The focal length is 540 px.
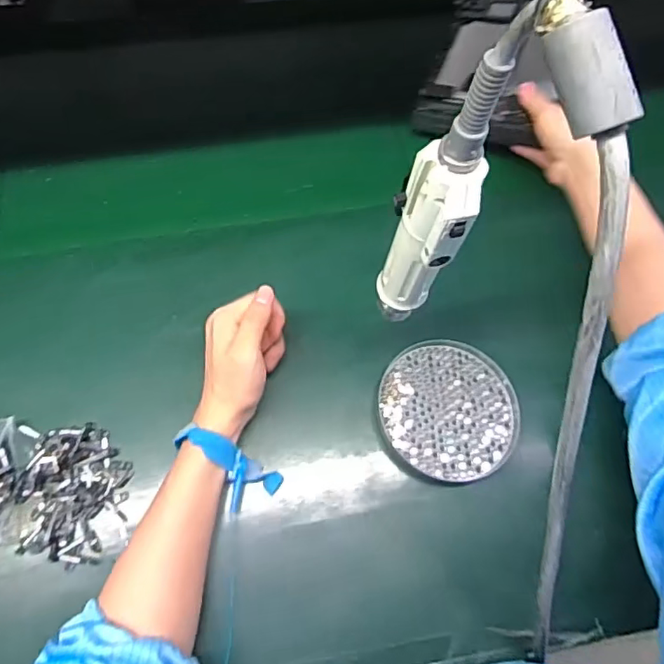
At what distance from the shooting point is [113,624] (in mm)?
357

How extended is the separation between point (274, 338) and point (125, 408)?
0.490 feet

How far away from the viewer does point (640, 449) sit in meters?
0.424

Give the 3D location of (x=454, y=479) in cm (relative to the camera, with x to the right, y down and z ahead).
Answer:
(9.5, 11.3, 46.0)

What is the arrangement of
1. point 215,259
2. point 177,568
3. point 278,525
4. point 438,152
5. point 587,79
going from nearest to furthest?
point 587,79
point 438,152
point 177,568
point 278,525
point 215,259

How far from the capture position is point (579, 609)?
17.73 inches

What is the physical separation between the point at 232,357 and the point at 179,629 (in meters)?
0.182

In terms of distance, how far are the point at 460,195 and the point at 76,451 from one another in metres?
0.367

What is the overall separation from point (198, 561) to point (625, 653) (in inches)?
12.10

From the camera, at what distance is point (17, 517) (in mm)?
426

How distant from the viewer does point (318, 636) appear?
16.59 inches

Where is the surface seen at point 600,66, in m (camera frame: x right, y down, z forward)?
(0.079, -0.079, 0.155)

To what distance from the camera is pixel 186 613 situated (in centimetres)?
39.1

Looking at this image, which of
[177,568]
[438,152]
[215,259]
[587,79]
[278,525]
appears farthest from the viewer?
[215,259]

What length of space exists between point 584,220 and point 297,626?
1.348 feet

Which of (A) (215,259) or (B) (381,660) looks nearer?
(B) (381,660)

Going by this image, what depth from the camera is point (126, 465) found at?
45.1 cm

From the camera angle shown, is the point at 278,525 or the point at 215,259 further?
the point at 215,259

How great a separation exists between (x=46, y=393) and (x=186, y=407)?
0.124m

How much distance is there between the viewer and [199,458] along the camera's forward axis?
406 mm

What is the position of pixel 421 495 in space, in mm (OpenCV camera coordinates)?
(69, 127, 464)

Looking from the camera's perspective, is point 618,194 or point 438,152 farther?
point 438,152

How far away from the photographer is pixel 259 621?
421 mm
